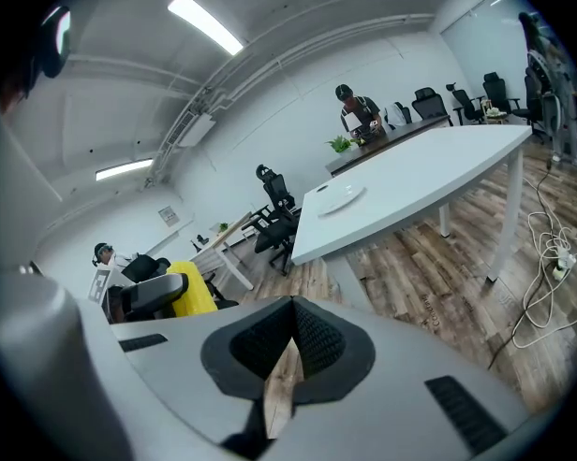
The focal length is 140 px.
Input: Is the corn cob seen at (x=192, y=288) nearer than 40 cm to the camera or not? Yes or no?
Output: yes
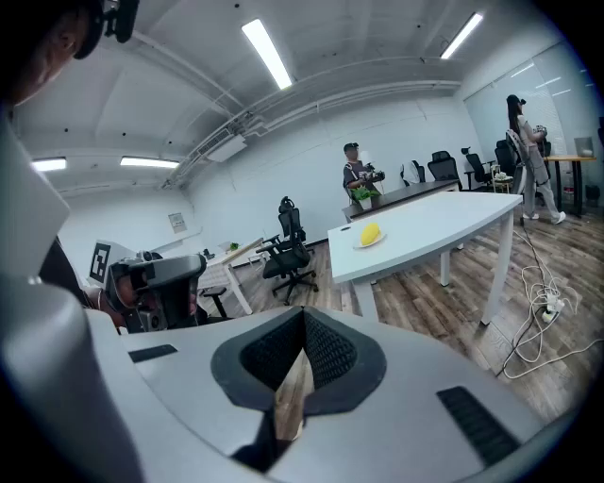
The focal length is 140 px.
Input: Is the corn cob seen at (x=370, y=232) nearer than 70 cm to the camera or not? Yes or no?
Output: yes
